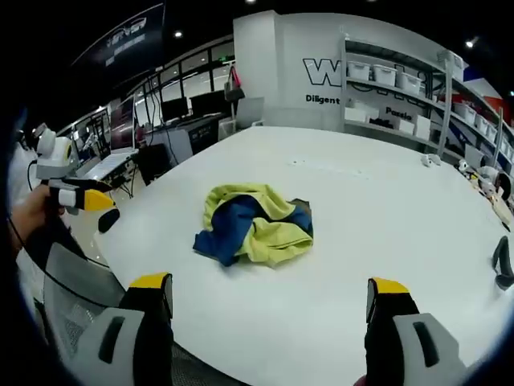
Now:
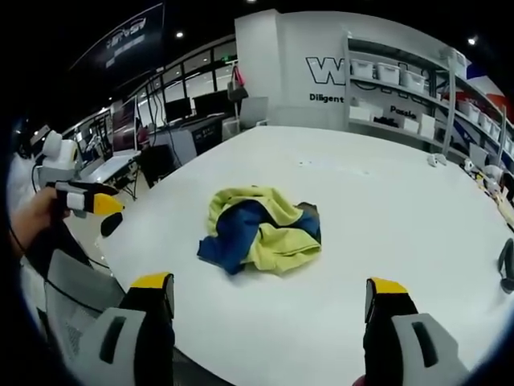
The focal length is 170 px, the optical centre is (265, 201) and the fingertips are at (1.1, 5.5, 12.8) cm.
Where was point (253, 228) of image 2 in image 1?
[247, 222]
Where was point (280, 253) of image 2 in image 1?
[273, 246]
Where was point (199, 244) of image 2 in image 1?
[195, 238]
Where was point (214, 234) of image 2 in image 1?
[209, 228]
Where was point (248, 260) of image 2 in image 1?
[242, 252]
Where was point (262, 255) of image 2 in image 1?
[255, 248]
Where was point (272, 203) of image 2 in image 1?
[266, 198]
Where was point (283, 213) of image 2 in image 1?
[276, 208]
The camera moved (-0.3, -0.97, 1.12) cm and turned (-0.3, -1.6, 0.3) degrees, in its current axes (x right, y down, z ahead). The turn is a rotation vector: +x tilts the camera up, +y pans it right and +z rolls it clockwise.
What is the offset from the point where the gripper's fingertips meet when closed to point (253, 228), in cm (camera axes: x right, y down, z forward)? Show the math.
In image 1: (247, 222)
Lens distortion: small
With the camera's turn undone = (247, 222) rotated by (0.3, 1.6, -0.3) degrees = (252, 221)
Parallax in y = 221 - 228 = -7 px, too small to triangulate
Estimated depth ≈ 26.4 cm
Right of the camera = (x - centre x) · depth / focal length = (253 - 265) · 26.4 / 170 = -1.9 cm
Down from the camera = (y - centre y) · depth / focal length = (228 - 201) · 26.4 / 170 = 4.2 cm
Offset = (right, down, depth) - fingertips = (-1.9, 4.2, 26.4) - (1.1, 5.5, 12.8) = (-3.0, -1.3, 13.6) cm
Would the fingertips close on that exact spot? no
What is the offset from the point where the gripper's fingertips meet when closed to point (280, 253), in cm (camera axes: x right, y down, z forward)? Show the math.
In image 1: (273, 246)
Lens distortion: small
With the camera's turn undone = (273, 246) rotated by (0.3, 1.6, -0.3) degrees = (278, 245)
Parallax in y = 245 - 253 = -8 px, too small to triangulate
Estimated depth ≈ 27.5 cm
Right of the camera ≈ 2.5 cm
Down from the camera ≈ 8.8 cm
Offset = (right, down, depth) - fingertips = (2.5, 8.8, 27.5) - (1.1, 5.5, 12.8) = (1.4, 3.3, 14.7) cm
Would the fingertips close on that exact spot? no
